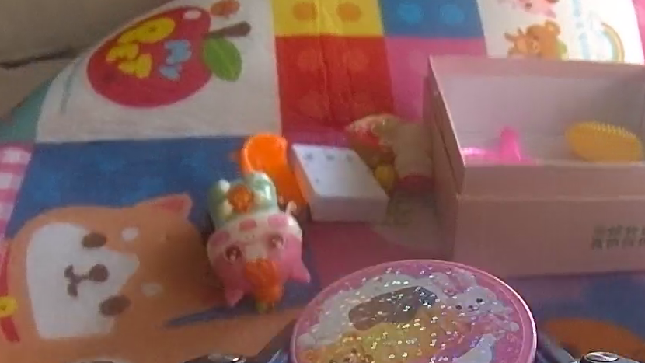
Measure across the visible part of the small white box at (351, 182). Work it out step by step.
Physical size ≈ 5.1 cm
Endpoints: (300, 181), (379, 183)
Apparent size = sqrt((379 - 300)^2 + (183 - 181)^2) = 79 px
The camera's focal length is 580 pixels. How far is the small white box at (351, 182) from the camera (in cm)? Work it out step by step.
Distance = focal length * physical size / apparent size = 580 * 5.1 / 79 = 37.4 cm
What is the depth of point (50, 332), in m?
0.255
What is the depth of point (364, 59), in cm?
49.4
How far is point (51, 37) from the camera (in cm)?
95.9
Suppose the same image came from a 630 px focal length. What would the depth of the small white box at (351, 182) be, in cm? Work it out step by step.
Distance = focal length * physical size / apparent size = 630 * 5.1 / 79 = 40.7 cm
